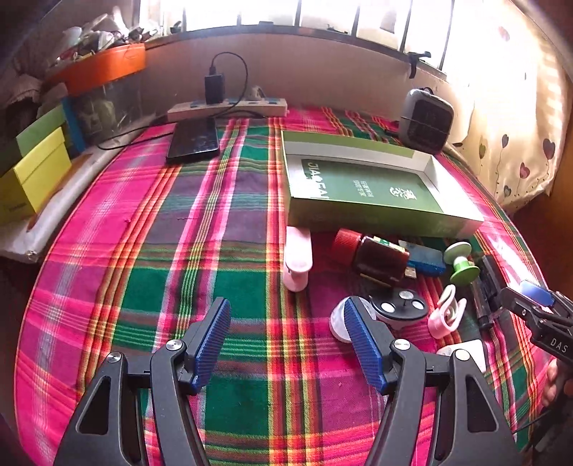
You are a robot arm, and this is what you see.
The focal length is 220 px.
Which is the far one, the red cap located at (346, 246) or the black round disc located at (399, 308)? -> the red cap
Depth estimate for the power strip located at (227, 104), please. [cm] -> approx. 37.7 cm
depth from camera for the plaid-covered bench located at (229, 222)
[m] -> approx. 0.190 m
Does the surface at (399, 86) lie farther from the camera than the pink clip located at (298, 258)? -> yes
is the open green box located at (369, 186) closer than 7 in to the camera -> no
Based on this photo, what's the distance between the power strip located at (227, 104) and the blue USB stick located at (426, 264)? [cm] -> approx. 44.4 cm
